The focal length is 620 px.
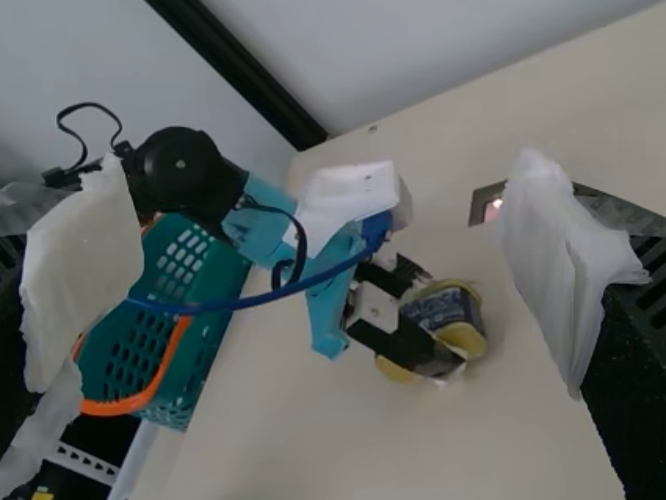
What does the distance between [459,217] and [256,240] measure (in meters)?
0.29

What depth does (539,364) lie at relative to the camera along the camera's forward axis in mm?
500

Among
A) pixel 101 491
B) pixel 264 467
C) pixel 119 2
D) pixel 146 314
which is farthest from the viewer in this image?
pixel 101 491

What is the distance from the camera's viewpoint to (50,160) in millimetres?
1303

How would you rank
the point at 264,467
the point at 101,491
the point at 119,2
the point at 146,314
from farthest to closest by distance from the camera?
the point at 101,491 > the point at 146,314 > the point at 119,2 > the point at 264,467

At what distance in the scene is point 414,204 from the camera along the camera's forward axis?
2.366 ft

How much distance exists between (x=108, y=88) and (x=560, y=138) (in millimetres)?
783

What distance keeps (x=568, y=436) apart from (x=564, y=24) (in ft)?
1.69

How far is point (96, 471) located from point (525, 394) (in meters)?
1.17

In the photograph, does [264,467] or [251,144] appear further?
[251,144]

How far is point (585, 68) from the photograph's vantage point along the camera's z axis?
0.65 m

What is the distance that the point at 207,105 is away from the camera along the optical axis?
1032 mm

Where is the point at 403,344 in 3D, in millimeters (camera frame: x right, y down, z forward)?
(53, 70, 466)

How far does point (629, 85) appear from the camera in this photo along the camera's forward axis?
59.8cm

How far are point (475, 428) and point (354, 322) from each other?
0.15 metres

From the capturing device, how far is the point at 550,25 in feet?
2.43

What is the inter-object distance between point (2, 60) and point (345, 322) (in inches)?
37.26

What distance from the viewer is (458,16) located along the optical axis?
2.519 ft

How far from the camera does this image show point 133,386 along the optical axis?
99.3cm

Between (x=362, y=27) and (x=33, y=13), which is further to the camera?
(x=33, y=13)

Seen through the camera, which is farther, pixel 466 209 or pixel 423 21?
pixel 423 21

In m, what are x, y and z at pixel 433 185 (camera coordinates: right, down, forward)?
(0.118, -0.076, 0.718)

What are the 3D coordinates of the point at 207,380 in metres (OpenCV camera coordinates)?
(-0.159, 0.164, 0.804)
